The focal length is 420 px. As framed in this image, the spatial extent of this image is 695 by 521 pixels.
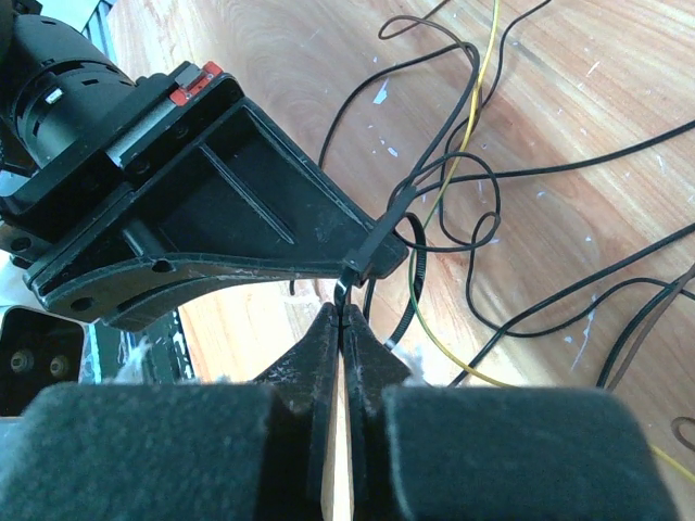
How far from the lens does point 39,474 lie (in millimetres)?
30

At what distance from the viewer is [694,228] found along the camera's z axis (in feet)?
0.522

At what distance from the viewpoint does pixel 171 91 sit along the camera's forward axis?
0.146 metres

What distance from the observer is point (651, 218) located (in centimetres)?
16.8

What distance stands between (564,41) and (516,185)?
0.074 meters

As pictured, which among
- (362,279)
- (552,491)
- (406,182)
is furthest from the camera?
(406,182)

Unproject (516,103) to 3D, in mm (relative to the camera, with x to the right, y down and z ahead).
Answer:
(86, -77, 211)

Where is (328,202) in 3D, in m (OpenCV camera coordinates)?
(-0.006, -0.020, 0.149)

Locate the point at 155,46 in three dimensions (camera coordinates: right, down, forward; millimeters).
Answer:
(-212, -238, 470)

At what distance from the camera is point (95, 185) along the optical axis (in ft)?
0.479

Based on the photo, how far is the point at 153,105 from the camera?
144 mm

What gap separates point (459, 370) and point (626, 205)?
10.1 centimetres

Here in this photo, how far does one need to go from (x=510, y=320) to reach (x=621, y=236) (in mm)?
57

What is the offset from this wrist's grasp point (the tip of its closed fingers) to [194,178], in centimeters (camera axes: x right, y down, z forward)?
(-4.9, -4.9, 0.7)

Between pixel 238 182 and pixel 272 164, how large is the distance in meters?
0.015

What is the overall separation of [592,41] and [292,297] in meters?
0.210

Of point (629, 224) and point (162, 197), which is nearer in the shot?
point (162, 197)

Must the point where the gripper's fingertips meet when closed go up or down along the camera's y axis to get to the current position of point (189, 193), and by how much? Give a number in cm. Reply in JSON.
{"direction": "up", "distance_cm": 4.4}

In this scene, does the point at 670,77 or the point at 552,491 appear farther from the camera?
the point at 670,77

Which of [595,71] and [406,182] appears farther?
[406,182]

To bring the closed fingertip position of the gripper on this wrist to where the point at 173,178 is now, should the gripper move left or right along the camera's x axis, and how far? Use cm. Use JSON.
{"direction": "left", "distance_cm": 5.5}

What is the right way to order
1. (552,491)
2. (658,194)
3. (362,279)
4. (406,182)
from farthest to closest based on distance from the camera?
(406,182)
(658,194)
(362,279)
(552,491)

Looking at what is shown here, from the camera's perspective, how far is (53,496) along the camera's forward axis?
29mm

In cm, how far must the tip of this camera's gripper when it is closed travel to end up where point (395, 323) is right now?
8.4

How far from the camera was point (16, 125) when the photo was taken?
0.176m

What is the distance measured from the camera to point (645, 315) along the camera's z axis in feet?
0.533

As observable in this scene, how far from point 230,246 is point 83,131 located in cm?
7.2
